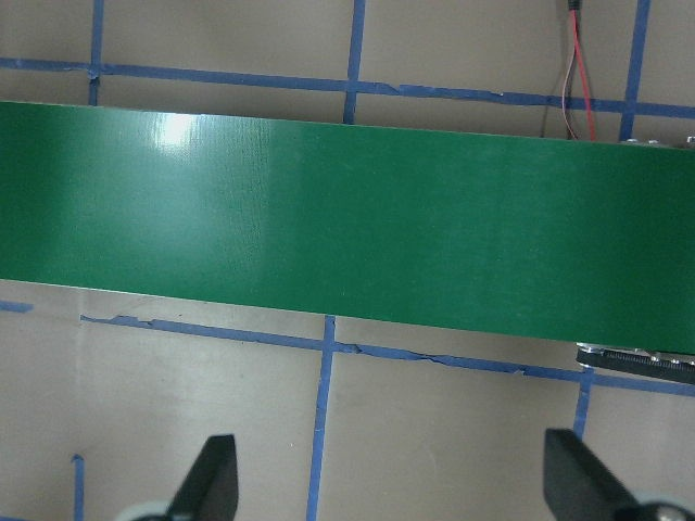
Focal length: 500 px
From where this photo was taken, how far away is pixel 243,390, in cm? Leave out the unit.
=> 48.8
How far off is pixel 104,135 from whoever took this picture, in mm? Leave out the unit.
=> 401
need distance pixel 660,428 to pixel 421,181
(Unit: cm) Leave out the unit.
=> 31.7
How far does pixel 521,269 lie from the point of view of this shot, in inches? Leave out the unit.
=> 14.8
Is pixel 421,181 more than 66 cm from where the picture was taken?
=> no
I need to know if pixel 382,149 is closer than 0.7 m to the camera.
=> yes
